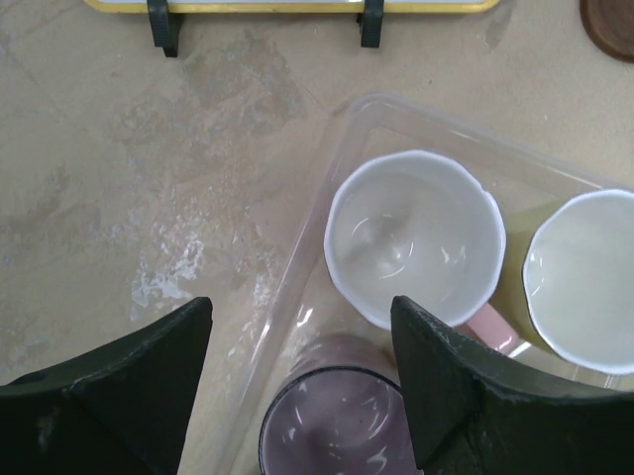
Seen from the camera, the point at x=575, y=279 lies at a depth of 24.8 cm.
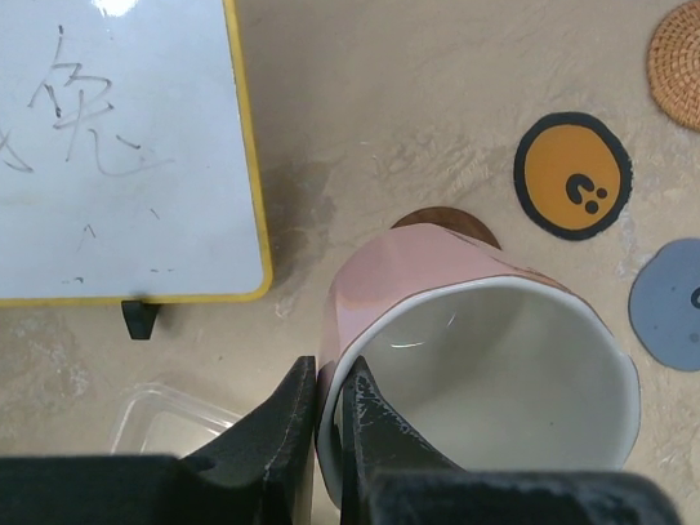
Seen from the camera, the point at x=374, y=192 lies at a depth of 36.3 cm.
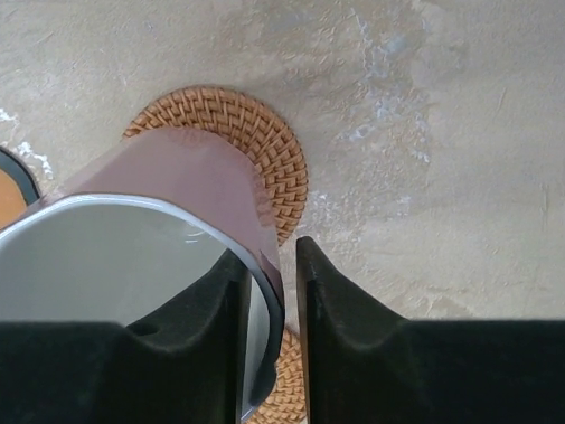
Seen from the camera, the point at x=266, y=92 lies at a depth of 20.7 cm.
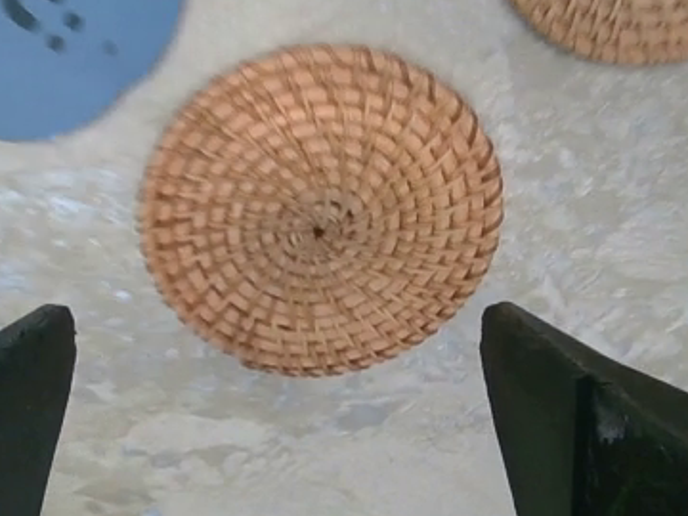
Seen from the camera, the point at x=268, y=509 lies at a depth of 28.4 cm.
